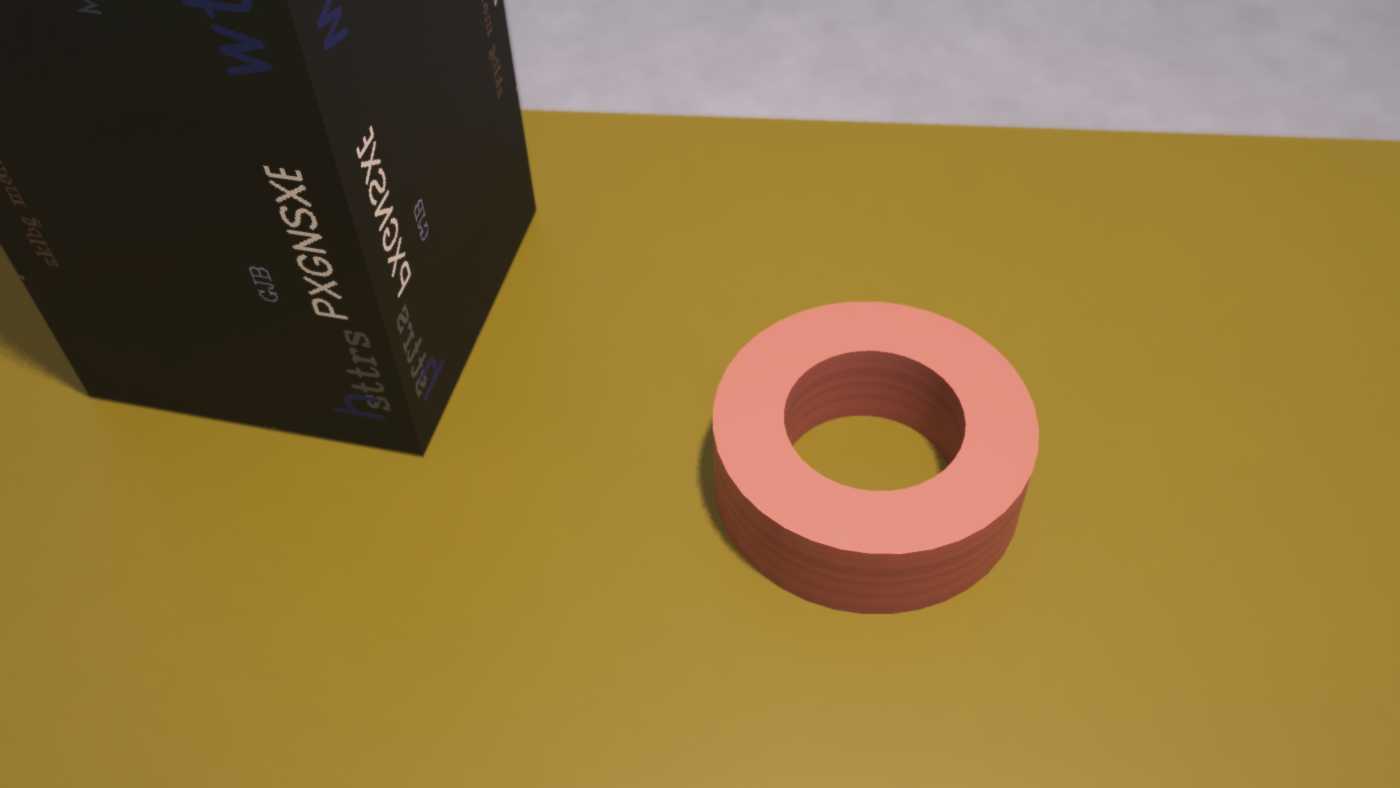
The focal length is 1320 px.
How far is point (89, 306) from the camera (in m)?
0.240
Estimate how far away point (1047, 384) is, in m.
0.261
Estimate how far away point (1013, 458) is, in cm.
22.6
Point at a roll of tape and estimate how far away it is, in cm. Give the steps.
Location: (865, 529)
Edges: (714, 457), (1035, 457)
Apparent size = 1035 - 714 = 321 px
True size ≈ 5.5 cm
Depth = focal length * true size / apparent size = 1320 * 5.5 / 321 = 22.6 cm
